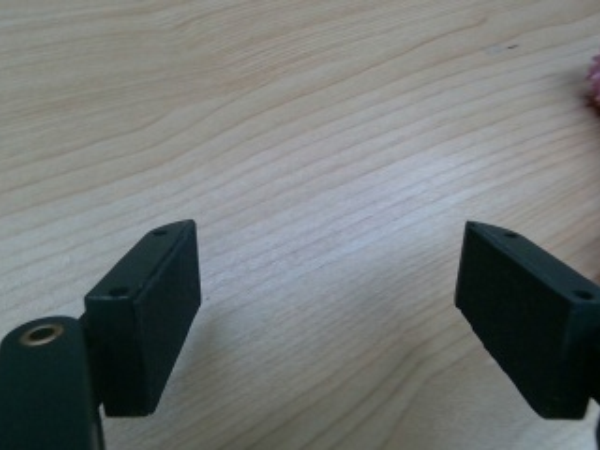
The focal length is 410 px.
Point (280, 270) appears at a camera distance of 123mm.
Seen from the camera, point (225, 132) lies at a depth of 149mm.
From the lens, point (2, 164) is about 134mm away.
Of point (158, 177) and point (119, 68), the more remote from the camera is point (119, 68).
